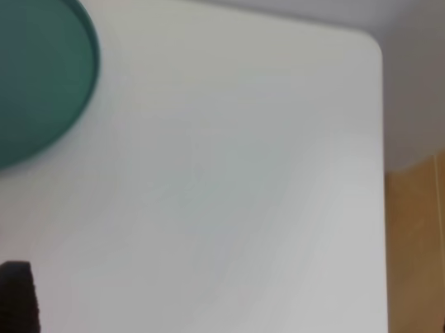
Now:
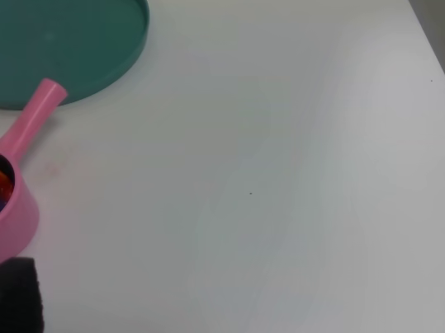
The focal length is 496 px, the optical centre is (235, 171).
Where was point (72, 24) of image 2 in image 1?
[8, 58]
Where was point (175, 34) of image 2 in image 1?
[128, 104]
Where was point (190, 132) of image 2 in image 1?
[115, 257]
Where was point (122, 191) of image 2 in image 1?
hidden
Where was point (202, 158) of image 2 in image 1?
[120, 297]
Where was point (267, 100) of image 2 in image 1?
[206, 231]
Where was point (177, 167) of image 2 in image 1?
[90, 304]
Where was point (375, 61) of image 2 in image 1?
[328, 204]
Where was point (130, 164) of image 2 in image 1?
[41, 288]
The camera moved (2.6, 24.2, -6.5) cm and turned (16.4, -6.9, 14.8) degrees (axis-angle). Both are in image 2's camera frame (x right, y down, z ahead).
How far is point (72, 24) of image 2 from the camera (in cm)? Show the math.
Same point in image 1: (8, 58)
Lens distortion: small
Without the rotation = (8, 58) rotated by (-16.4, 6.9, -14.8) degrees = (76, 253)
Disparity in y = 253 − 24 = 229 px
Pixels from centre = 253 − 171 = 82 px
Depth = (focal length × move down − pixels from centre × move ahead) ÷ disparity = (496 × 24.2 − 82 × (-6.5)) ÷ 229 = (12003.2 − (-533)) ÷ 229 = 12536.2 ÷ 229 = 54.7 cm
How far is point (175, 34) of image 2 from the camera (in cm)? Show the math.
Same point in image 1: (128, 104)
Lens distortion: small
Without the rotation = (128, 104) rotated by (-16.4, 6.9, -14.8) degrees = (193, 267)
Disparity in y = 267 − 34 = 233 px
Pixels from centre = 267 − 171 = 96 px
Depth = (focal length × move down − pixels from centre × move ahead) ÷ disparity = (496 × 24.2 − 96 × (-6.5)) ÷ 233 = (12003.2 − (-624)) ÷ 233 = 12627.2 ÷ 233 = 54.2 cm
